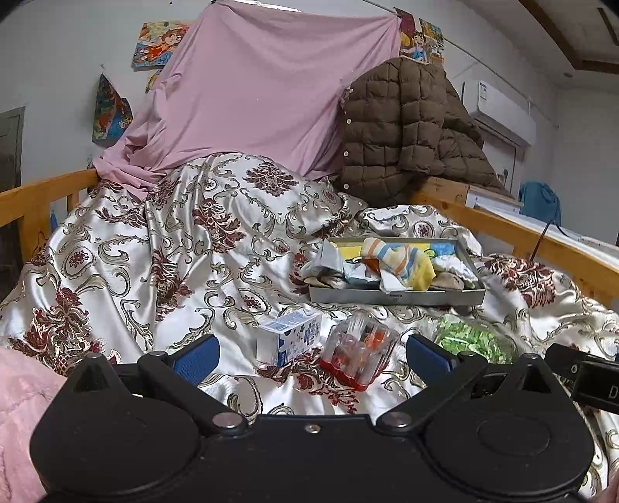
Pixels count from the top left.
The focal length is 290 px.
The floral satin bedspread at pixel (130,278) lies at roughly 37 centimeters from the camera.
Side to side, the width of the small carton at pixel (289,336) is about 6 centimeters.
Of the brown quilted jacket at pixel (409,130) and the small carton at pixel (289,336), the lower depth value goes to the small carton.
